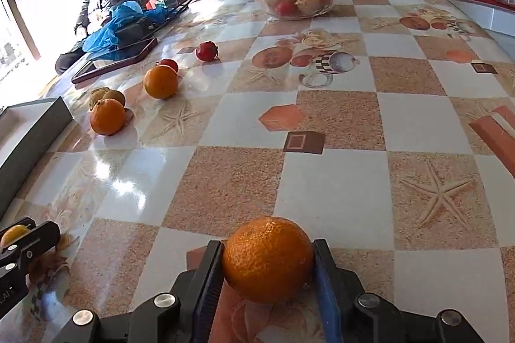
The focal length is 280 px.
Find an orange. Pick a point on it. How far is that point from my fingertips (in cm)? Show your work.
Where the fingertips would meet: at (269, 252), depth ≈ 12.9 cm
Orange: at (267, 261), depth ≈ 9.6 cm
Forward = object depth - fingertip depth = 9.6 - 12.9 = -3.3 cm
Right of the fingertips ≈ -0.1 cm
Down from the fingertips ≈ -0.6 cm
Distance = √(forward² + right² + down²) = √((-3.3)² + (-0.1)² + (-0.6)²) = 3.4 cm
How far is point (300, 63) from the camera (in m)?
0.25
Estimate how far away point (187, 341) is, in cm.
6.1
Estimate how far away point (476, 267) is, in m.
0.10
